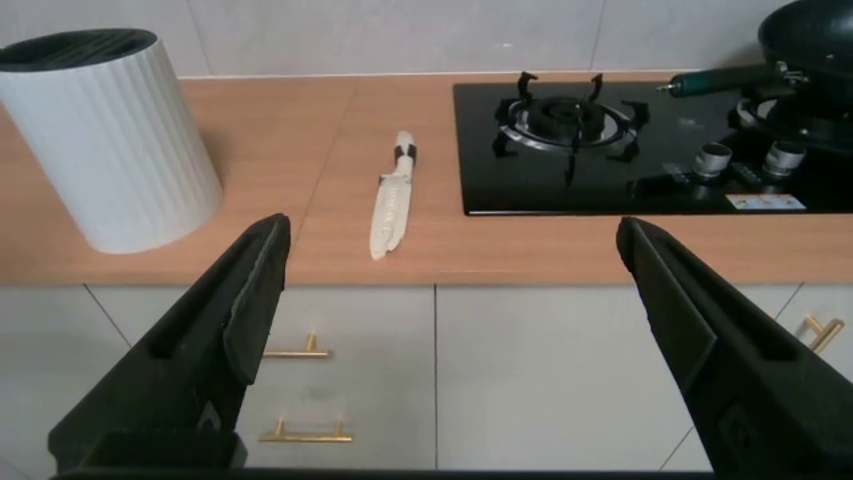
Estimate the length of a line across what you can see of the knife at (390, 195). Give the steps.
True span ≈ 4.2 cm
Edge pixels: (377, 193), (410, 198)
Apparent span = √((410 - 377)² + (198 - 193)²) = 33 px
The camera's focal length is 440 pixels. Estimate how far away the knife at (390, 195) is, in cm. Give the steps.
Distance from the camera = focal length · true span / apparent span = 440 · 4.2 / 33 = 56.0 cm
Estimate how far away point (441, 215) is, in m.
0.53
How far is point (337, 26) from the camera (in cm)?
88.1
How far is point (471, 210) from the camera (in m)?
0.53
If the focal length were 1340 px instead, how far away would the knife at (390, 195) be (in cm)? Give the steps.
Distance from the camera = focal length · true span / apparent span = 1340 · 4.2 / 33 = 170.5 cm
